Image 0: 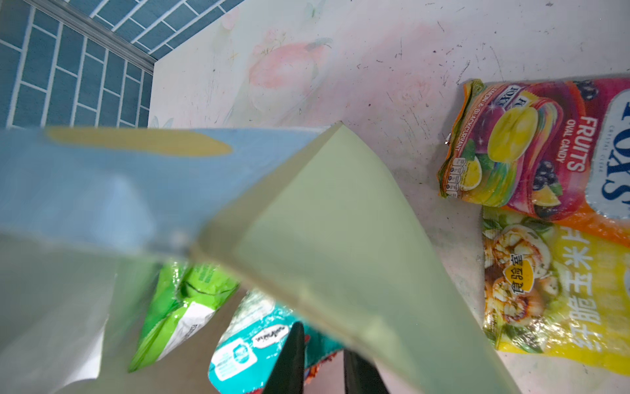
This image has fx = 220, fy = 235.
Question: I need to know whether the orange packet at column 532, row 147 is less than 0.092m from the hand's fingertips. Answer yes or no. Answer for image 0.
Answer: No

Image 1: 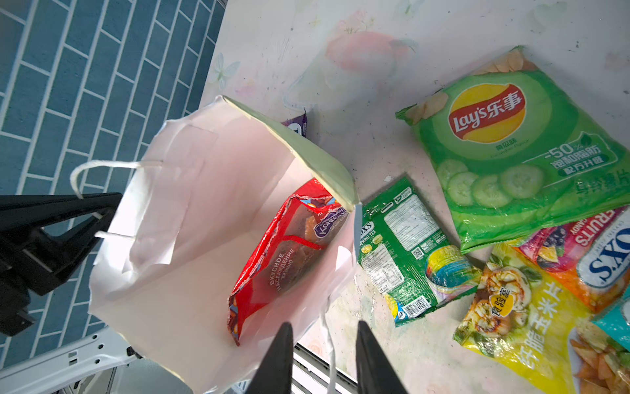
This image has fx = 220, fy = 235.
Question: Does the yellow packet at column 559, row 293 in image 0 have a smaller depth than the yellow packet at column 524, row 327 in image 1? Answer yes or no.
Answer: Yes

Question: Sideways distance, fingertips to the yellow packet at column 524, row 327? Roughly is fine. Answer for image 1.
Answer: Right 0.23m

